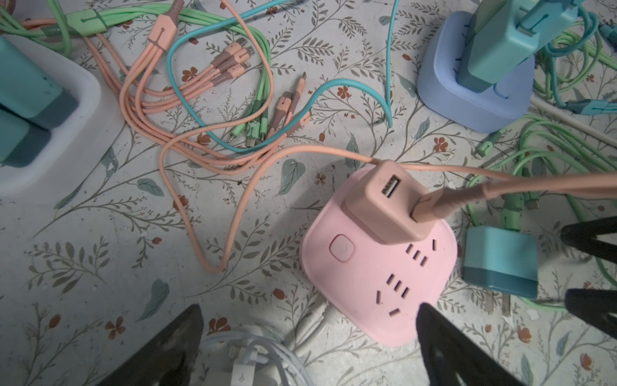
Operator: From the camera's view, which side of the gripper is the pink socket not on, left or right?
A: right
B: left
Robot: B: left
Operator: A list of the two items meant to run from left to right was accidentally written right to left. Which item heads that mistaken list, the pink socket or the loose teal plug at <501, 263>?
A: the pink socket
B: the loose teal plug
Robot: B: the loose teal plug
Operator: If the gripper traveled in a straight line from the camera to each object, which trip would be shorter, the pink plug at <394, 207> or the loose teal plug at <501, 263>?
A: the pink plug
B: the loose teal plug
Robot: A: the pink plug
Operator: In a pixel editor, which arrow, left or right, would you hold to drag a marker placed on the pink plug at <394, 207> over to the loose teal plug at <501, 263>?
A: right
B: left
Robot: A: right
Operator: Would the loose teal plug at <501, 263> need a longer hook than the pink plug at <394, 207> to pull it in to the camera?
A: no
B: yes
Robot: B: yes
